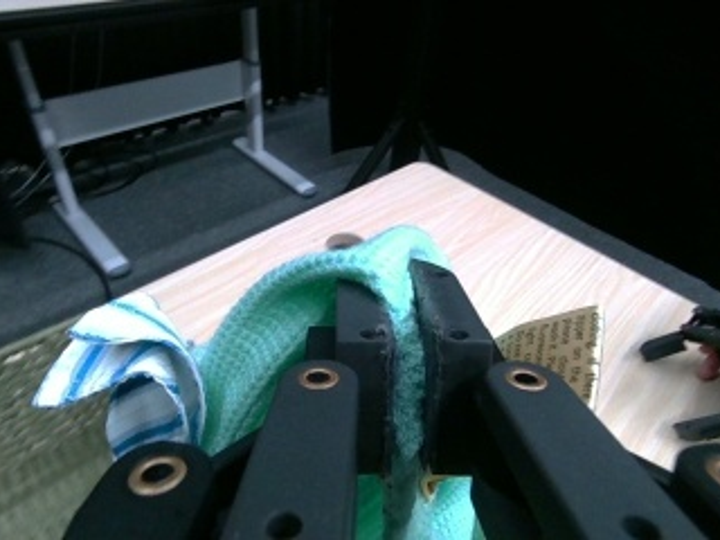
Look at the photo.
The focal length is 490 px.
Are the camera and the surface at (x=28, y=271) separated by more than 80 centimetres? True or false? true
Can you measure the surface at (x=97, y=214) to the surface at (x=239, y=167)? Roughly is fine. Approximately 58 centimetres.
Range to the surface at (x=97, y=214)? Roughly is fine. 172 centimetres or so.
